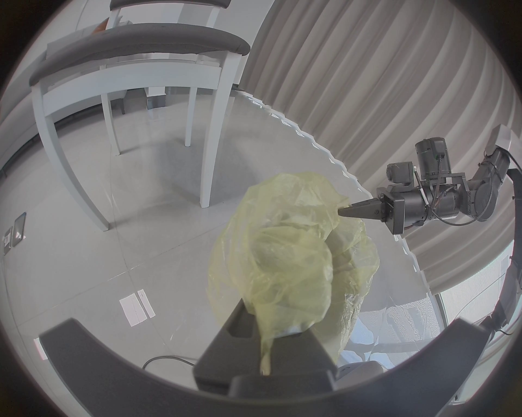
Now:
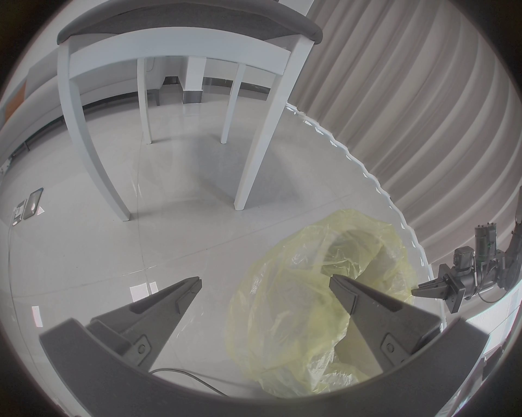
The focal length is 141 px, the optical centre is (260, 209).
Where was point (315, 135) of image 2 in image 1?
[281, 127]
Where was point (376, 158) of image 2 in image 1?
[342, 143]
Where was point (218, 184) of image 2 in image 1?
[185, 186]
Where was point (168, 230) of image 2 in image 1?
[144, 233]
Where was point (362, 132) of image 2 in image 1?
[326, 120]
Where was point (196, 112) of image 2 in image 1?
[161, 117]
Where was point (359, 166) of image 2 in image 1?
[325, 153]
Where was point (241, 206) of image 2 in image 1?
[206, 203]
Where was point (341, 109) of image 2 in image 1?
[305, 100]
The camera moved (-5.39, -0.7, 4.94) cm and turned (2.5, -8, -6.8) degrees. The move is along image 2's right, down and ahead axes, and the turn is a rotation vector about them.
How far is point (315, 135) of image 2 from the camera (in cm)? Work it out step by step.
In image 1: (281, 127)
Lens distortion: too large to triangulate
Depth ≈ 114.4 cm
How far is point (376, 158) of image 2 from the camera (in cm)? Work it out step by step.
In image 1: (342, 143)
Lens distortion: too large to triangulate
Depth ≈ 96.3 cm
